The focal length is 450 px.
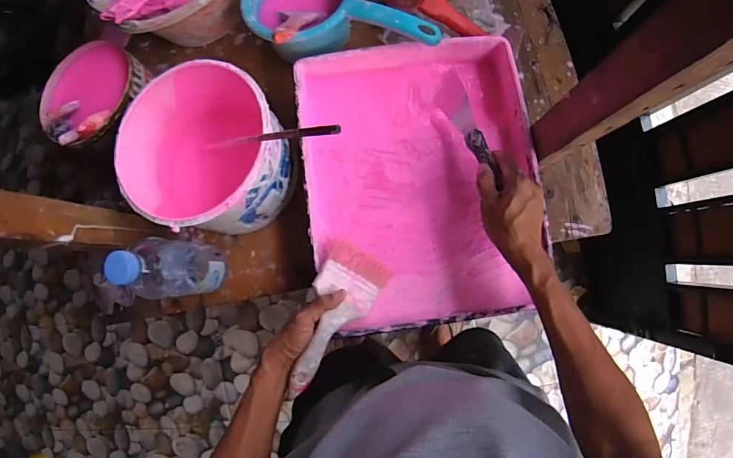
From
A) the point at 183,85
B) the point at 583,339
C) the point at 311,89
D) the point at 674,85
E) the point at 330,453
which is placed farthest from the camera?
the point at 311,89

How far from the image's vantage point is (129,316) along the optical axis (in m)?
0.613

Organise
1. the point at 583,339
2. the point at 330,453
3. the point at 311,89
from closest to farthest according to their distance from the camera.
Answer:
1. the point at 330,453
2. the point at 583,339
3. the point at 311,89

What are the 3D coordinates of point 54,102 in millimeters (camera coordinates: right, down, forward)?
(-429, -191, 500)

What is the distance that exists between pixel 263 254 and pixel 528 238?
1.158 ft

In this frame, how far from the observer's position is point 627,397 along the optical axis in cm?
33.5

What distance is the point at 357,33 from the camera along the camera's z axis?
624 millimetres

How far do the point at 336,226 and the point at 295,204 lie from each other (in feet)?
0.228

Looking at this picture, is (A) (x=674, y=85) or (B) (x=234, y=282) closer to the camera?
(A) (x=674, y=85)

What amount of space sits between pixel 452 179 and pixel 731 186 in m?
1.606

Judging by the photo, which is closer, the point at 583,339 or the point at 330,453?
the point at 330,453

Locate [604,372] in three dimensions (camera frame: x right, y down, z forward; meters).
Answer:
(0.213, 0.122, 0.349)

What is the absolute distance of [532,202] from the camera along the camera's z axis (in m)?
0.447

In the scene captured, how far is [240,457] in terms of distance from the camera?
0.382 metres

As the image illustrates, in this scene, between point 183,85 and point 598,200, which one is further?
point 598,200

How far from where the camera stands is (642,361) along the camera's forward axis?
1.342 meters

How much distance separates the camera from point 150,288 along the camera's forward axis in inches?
18.90

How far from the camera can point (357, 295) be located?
1.695ft

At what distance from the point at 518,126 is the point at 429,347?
34.61 inches

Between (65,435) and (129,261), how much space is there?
1552 millimetres

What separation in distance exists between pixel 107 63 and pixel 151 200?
0.208 meters

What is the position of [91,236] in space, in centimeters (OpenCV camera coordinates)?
(-31.2, -0.1, 44.7)

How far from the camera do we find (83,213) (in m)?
0.436
